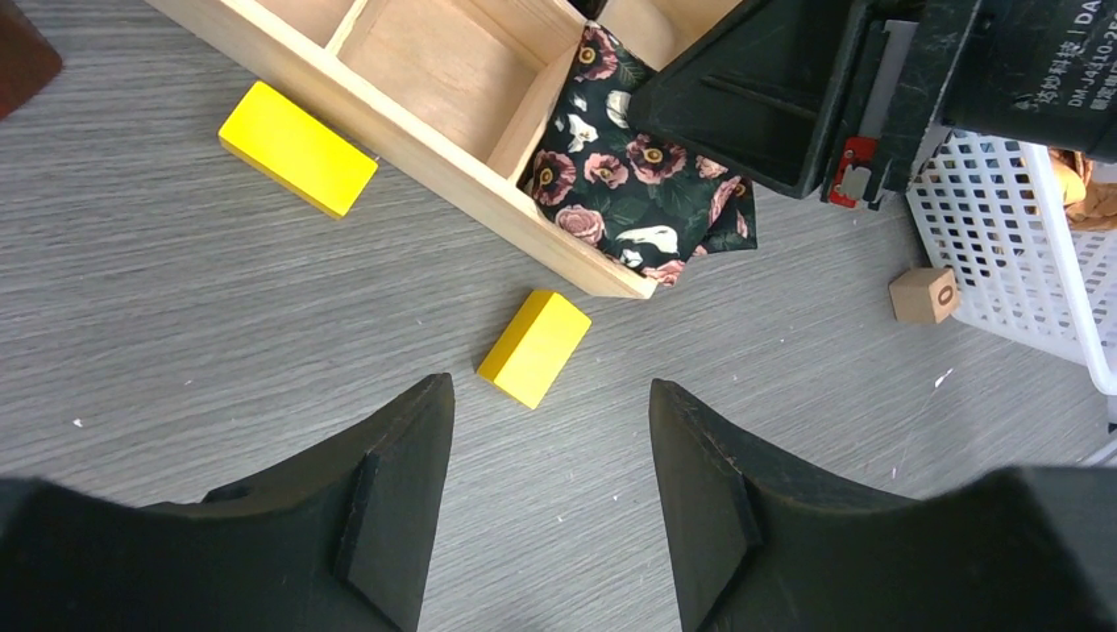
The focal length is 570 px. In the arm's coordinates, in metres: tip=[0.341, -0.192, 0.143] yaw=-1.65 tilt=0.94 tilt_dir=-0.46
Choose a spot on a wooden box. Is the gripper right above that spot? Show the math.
Wooden box: at (432, 75)
Spot straight below the gripper: (425, 352)
Gap right in the picture: about 0.001 m
Gap up in the picture: about 0.122 m
Picture right, in the arm's axes = (cos(yaw), sin(yaw)) = (cos(-1.65), sin(-1.65)) = (-0.079, -0.997)
Picture up, in the arm's axes = (-sin(yaw), cos(yaw)) = (0.997, -0.079)
Move = gap right * picture right + gap up * picture up = 0.001 * (-0.079, -0.997) + 0.122 * (0.997, -0.079) = (0.122, -0.011) m
Goal = tip + move = (0.341, -0.192) + (0.122, -0.011) = (0.463, -0.203) m
Distance to move = sqrt(0.122^2 + (-0.011)^2) = 0.122 m
Lined up (within 0.02 m)? 0.122 >= 0.02, so no
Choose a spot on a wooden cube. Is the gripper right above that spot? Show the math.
Wooden cube: at (925, 290)
Spot straight below the gripper: (425, 352)
Gap right in the picture: about 0.337 m
Gap up in the picture: about 0.031 m
Picture right, in the arm's axes = (cos(yaw), sin(yaw)) = (cos(-1.65), sin(-1.65)) = (-0.079, -0.997)
Picture up, in the arm's axes = (-sin(yaw), cos(yaw)) = (0.997, -0.079)
Move = gap right * picture right + gap up * picture up = 0.337 * (-0.079, -0.997) + 0.031 * (0.997, -0.079) = (0.004, -0.338) m
Goal = tip + move = (0.341, -0.192) + (0.004, -0.338) = (0.345, -0.530) m
Distance to move = sqrt(0.004^2 + (-0.338)^2) = 0.338 m
Lined up (within 0.02 m)? 0.338 >= 0.02, so no
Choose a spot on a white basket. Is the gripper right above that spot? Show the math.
White basket: at (1037, 283)
Spot straight below the gripper: (425, 352)
Gap right in the picture: about 0.361 m
Gap up in the picture: about 0.034 m
Picture right, in the arm's axes = (cos(yaw), sin(yaw)) = (cos(-1.65), sin(-1.65)) = (-0.079, -0.997)
Picture up, in the arm's axes = (-sin(yaw), cos(yaw)) = (0.997, -0.079)
Move = gap right * picture right + gap up * picture up = 0.361 * (-0.079, -0.997) + 0.034 * (0.997, -0.079) = (0.005, -0.363) m
Goal = tip + move = (0.341, -0.192) + (0.005, -0.363) = (0.346, -0.555) m
Distance to move = sqrt(0.005^2 + (-0.363)^2) = 0.363 m
Lined up (within 0.02 m)? 0.363 >= 0.02, so no
